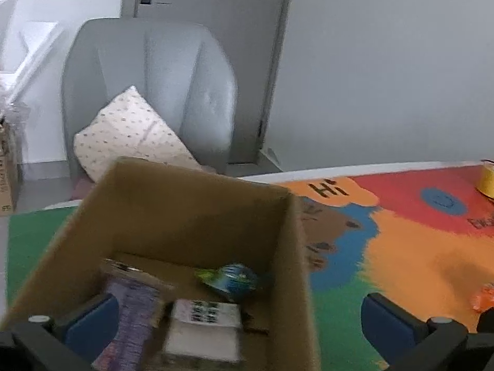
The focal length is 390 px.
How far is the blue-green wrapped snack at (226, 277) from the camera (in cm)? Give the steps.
Actual span ≈ 3.0 cm
Opposite edges: (216, 293), (236, 263)
Span in pixels = sqrt((236 - 216)^2 + (293 - 263)^2) = 36 px
Depth = focal length * actual span / span in pixels = 390 * 3.0 / 36 = 32.5 cm
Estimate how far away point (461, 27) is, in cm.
103.4
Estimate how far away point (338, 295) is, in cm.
36.8
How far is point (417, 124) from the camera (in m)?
1.281
